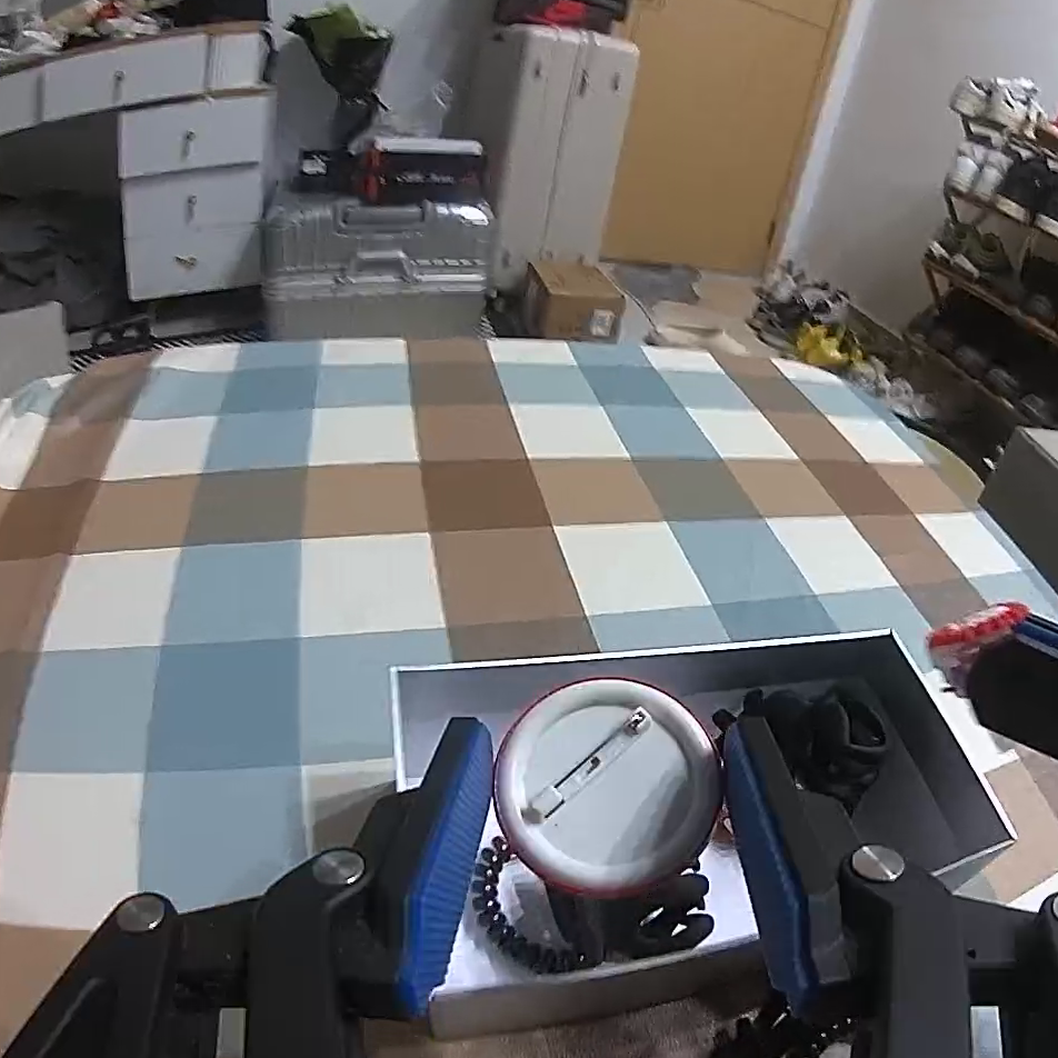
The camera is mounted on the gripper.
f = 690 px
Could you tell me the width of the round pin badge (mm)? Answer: About 42 millimetres
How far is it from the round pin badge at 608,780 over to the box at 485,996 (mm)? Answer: About 64 millimetres
